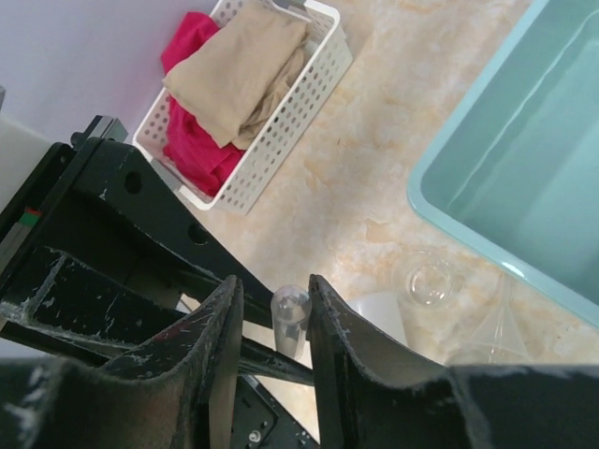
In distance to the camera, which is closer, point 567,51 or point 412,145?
point 567,51

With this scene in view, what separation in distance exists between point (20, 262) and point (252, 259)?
1.490ft

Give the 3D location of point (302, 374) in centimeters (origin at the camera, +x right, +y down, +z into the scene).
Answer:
(0.1, 6.3, 16.8)

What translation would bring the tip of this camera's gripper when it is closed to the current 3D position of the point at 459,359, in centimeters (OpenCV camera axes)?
(17.5, 11.9, 27.5)

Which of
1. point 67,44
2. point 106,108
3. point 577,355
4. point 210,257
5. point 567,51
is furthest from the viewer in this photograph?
point 106,108

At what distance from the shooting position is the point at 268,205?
22.38 inches

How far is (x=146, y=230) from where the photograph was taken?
13.5cm

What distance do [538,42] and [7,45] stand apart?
541 mm

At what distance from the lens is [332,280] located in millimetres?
504

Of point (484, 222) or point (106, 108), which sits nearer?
point (484, 222)

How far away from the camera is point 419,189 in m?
0.332

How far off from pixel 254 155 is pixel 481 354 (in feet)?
1.123

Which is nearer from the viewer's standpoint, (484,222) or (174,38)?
(484,222)

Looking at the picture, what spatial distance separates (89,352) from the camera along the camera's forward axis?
14.8cm

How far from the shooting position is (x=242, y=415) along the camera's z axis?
50.3 centimetres

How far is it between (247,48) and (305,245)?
0.867 feet

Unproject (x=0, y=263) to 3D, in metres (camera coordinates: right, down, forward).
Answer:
(-0.085, 0.011, 0.112)

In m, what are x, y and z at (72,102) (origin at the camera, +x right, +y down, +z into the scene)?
(-0.300, -0.161, 0.522)

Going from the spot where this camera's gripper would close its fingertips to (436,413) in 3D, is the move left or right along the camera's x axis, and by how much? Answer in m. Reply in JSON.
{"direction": "right", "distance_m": 0.021}

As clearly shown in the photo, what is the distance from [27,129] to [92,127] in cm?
2.2

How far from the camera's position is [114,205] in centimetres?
12.4

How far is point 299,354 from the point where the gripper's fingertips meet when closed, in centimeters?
4.0

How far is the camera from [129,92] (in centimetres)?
57.2

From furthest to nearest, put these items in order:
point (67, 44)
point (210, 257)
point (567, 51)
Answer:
point (67, 44)
point (567, 51)
point (210, 257)

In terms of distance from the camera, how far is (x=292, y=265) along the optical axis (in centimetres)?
53.3

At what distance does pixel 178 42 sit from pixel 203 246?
0.503 metres

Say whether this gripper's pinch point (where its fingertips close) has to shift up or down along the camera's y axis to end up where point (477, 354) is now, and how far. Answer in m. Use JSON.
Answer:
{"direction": "down", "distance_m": 0.112}
